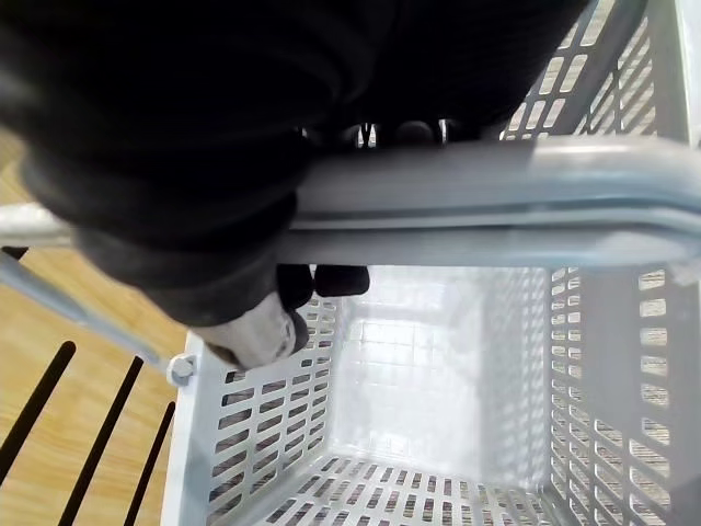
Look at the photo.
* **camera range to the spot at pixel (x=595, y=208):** 0.060 meters.
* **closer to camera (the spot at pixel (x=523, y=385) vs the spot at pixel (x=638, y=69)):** The spot at pixel (x=638, y=69).
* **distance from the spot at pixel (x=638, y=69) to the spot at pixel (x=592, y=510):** 0.246 meters.
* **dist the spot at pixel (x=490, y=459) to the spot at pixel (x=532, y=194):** 0.319 meters.
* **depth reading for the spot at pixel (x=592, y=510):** 0.200 meters.
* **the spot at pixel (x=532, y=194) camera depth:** 0.060 meters.
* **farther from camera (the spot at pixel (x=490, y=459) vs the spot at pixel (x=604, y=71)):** The spot at pixel (x=490, y=459).
